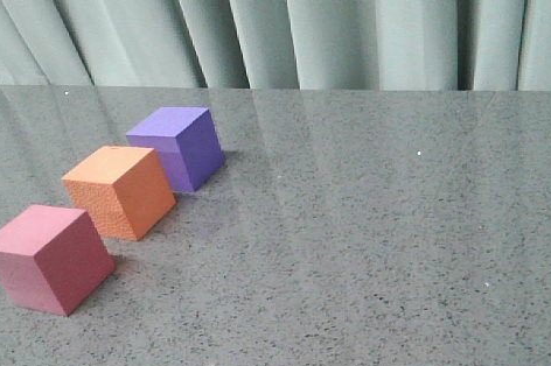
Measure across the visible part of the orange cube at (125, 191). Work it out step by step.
Actual size ≈ 8.4 cm
Endpoints: (94, 152), (153, 225)
Size in pixels = √((153 − 94)² + (225 − 152)²) = 94 px
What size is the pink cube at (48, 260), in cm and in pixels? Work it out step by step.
Actual size ≈ 8.5 cm
Endpoints: (7, 292), (93, 226)
Size in pixels = √((93 − 7)² + (292 − 226)²) = 108 px
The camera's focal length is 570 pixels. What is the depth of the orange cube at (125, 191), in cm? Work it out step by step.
Distance from the camera = focal length × actual size ÷ size in pixels = 570 × 8.4 ÷ 94 = 50.9 cm
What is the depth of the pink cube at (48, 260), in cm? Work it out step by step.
Distance from the camera = focal length × actual size ÷ size in pixels = 570 × 8.5 ÷ 108 = 44.9 cm
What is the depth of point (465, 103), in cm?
58.7
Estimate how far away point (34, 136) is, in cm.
75.5
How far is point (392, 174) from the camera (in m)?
0.512
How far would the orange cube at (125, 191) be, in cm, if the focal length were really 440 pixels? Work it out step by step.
Distance from the camera = focal length × actual size ÷ size in pixels = 440 × 8.4 ÷ 94 = 39.3 cm
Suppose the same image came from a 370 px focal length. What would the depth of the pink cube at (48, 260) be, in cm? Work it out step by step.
Distance from the camera = focal length × actual size ÷ size in pixels = 370 × 8.5 ÷ 108 = 29.1 cm
